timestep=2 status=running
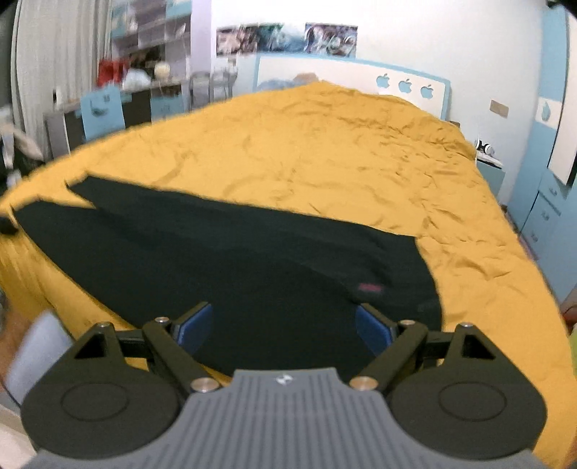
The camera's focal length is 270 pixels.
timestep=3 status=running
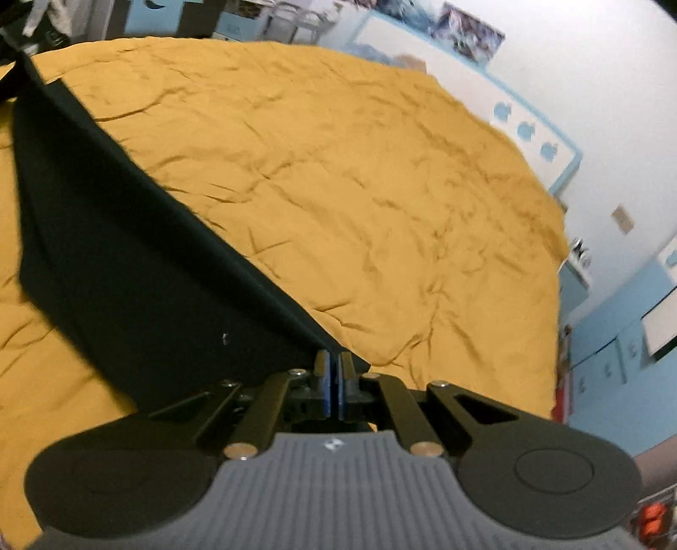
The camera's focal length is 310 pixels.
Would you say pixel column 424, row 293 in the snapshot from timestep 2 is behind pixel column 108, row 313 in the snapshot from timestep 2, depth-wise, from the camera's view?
yep
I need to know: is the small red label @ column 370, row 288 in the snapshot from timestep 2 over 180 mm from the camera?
yep
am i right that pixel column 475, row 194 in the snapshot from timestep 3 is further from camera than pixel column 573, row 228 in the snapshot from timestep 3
nope
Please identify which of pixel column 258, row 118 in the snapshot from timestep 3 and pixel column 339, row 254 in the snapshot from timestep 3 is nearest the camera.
Pretty sure it's pixel column 339, row 254 in the snapshot from timestep 3.
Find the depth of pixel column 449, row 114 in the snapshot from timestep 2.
Close to 1644 mm.
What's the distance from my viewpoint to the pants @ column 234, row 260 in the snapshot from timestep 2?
Roughly 371 mm.
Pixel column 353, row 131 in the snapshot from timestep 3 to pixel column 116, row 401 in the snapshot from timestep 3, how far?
I get 867 mm.
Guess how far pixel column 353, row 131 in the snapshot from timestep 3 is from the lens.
838 mm from the camera.
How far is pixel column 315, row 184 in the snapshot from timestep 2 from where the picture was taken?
Close to 689 mm.
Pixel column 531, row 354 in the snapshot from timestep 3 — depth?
It's 549 mm away.
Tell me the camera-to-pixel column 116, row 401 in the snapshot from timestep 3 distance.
Maybe 204 mm.
